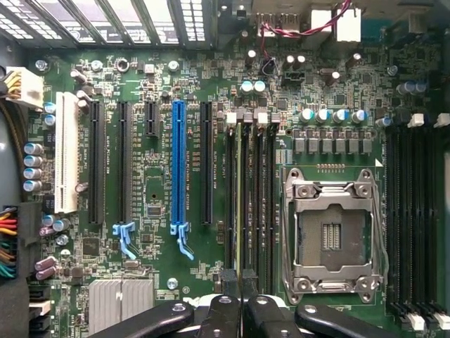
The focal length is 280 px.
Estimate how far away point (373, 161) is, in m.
0.216
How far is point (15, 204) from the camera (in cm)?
18.4
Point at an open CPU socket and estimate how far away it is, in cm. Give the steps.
Pixel: (330, 233)
Opposite edges: (332, 182), (332, 292)
Span in pixels = 292 - 182 = 110 px
Physical span ≈ 8.4 cm
Depth = focal length * physical span / span in pixels = 280 * 8.4 / 110 = 21.4 cm
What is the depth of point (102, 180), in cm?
20.6
